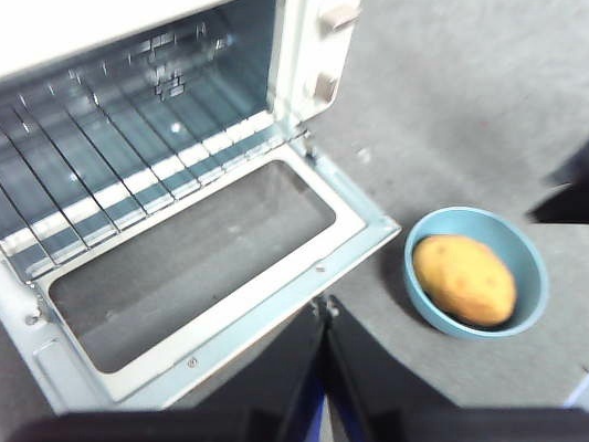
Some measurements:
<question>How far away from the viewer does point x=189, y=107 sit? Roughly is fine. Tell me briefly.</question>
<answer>I'd estimate 0.52 metres.</answer>
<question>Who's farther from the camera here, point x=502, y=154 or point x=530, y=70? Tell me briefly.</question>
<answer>The more distant is point x=530, y=70.</answer>
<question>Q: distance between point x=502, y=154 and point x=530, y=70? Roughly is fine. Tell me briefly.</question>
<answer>approx 0.17 metres</answer>
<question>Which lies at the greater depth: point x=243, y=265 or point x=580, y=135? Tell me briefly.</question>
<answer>I'd go with point x=580, y=135.</answer>
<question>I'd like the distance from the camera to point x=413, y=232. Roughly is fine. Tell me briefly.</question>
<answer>I'd say 0.43 metres.</answer>
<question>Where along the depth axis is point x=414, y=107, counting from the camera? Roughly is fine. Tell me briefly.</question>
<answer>0.59 metres.</answer>
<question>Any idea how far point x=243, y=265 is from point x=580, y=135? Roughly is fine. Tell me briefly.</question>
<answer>roughly 0.45 metres</answer>
